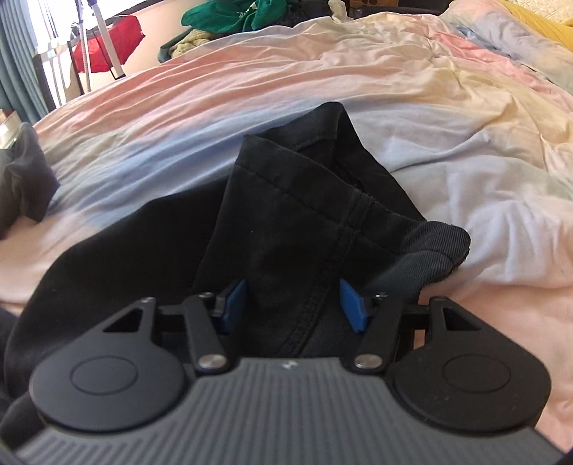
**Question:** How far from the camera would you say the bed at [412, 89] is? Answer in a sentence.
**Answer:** It's 30 cm away.

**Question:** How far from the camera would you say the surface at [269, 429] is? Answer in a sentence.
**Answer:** It's 4 cm away.

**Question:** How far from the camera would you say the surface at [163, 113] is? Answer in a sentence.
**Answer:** It's 33 cm away.

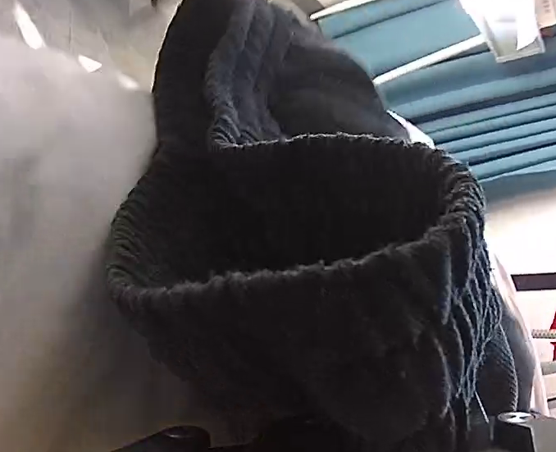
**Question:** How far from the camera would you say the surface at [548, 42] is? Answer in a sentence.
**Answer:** It's 194 cm away.

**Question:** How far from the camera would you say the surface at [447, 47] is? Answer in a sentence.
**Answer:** It's 205 cm away.

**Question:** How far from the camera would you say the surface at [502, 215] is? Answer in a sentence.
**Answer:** It's 203 cm away.

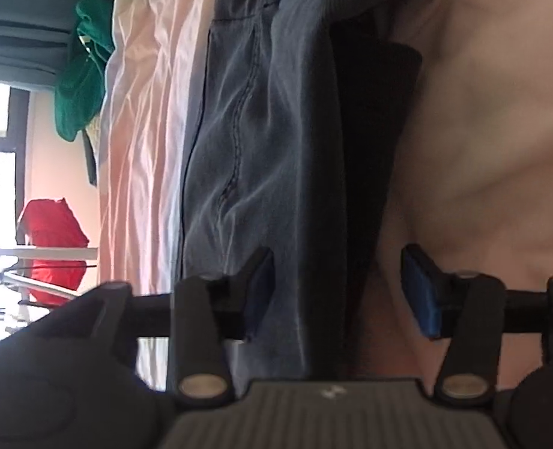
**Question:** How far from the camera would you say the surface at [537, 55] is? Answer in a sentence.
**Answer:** It's 11 cm away.

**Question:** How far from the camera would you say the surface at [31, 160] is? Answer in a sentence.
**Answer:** It's 184 cm away.

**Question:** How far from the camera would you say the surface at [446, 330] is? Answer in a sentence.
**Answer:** It's 9 cm away.

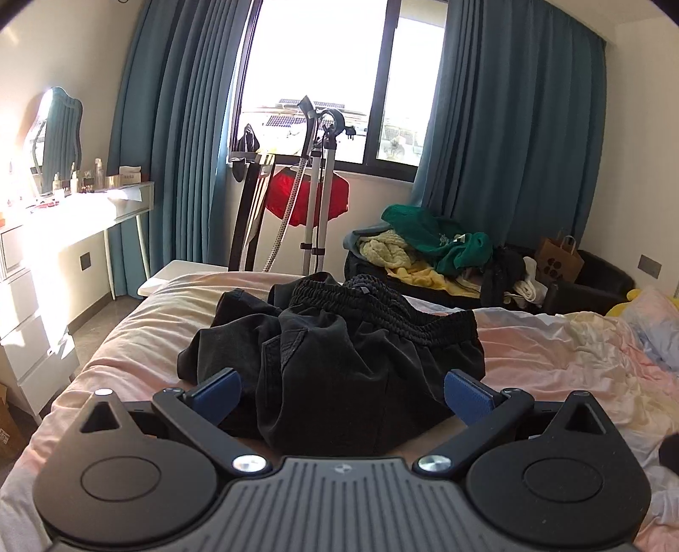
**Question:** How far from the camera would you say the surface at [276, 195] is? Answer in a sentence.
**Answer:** It's 139 cm away.

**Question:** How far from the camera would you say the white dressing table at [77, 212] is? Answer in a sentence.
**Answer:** It's 98 cm away.

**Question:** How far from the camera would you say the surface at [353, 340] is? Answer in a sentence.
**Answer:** It's 45 cm away.

